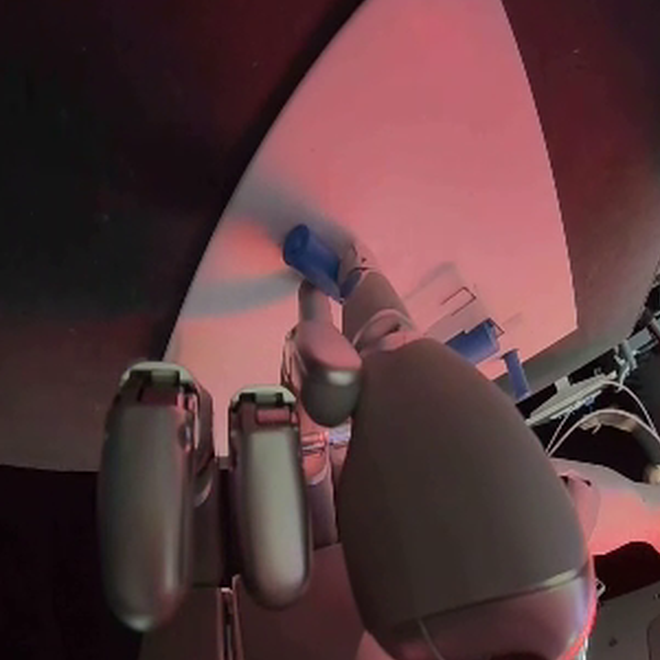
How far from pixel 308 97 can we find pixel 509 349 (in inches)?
11.05

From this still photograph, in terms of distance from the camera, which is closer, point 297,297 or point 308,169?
point 308,169

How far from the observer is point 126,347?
0.146 metres

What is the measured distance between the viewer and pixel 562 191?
4.78 inches

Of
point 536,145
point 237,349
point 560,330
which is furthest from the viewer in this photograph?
point 560,330

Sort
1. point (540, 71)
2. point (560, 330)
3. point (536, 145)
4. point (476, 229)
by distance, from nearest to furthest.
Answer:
1. point (540, 71)
2. point (536, 145)
3. point (476, 229)
4. point (560, 330)

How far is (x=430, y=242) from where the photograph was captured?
0.136m

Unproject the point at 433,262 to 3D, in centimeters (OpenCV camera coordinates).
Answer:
(5.3, -2.9, 14.8)

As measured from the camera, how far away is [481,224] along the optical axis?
132 millimetres

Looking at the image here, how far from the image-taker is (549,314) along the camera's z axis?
23.6 cm

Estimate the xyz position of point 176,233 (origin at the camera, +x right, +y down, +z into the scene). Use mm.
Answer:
(-60, -30, 107)

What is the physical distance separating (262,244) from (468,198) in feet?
0.297

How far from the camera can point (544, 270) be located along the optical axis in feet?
0.574

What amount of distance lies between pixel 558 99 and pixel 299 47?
100mm

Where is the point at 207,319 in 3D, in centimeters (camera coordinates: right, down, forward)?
(-6.2, -0.5, 14.5)

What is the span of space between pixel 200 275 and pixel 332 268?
0.057 m

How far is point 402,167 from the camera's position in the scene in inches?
4.07

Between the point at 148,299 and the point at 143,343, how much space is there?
1.21 inches

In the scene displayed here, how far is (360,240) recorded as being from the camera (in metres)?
0.127

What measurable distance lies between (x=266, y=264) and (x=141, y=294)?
6.0 centimetres

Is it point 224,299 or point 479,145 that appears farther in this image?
point 224,299

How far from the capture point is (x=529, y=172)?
110 millimetres

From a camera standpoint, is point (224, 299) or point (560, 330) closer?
point (224, 299)
